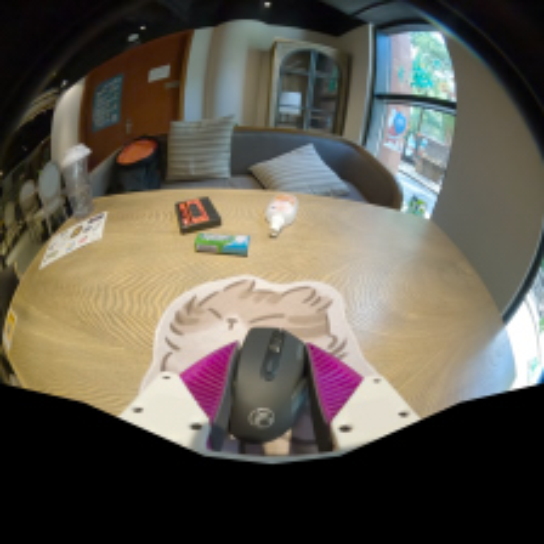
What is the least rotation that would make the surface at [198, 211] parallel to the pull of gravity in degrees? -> 89 deg
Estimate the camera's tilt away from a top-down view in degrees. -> 48 deg
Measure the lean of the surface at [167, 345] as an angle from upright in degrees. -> 89 deg
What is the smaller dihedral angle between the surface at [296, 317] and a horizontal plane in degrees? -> 0 deg
